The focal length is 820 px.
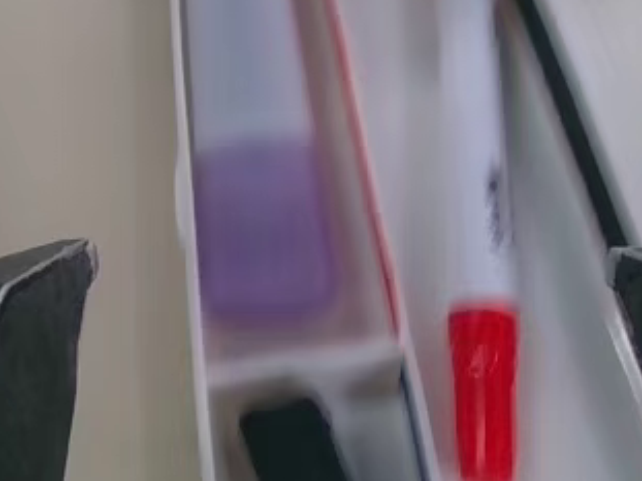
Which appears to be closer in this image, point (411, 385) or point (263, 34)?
point (411, 385)

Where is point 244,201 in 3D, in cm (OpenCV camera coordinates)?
(-1.5, -0.8, 16.2)

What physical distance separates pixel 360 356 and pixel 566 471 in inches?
1.67

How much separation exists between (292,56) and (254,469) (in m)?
0.089

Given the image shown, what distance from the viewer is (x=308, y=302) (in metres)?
0.159

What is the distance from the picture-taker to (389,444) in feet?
0.509

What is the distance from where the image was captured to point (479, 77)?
179mm

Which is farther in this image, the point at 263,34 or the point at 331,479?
the point at 263,34

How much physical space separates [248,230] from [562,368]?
6.6cm

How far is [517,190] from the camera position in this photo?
0.578ft

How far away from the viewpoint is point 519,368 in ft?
0.526

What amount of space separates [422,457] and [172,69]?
0.110 meters

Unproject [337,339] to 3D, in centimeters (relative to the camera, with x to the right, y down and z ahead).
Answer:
(0.3, 1.9, 16.1)

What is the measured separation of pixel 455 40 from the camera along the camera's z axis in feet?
0.608

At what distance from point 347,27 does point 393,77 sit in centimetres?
1.8

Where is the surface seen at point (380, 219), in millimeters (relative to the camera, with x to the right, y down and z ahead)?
(12, -4, 164)

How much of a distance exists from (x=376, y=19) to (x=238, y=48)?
0.037 meters

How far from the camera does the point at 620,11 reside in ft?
0.580

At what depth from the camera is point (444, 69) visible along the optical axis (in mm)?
184

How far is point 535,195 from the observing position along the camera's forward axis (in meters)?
0.176
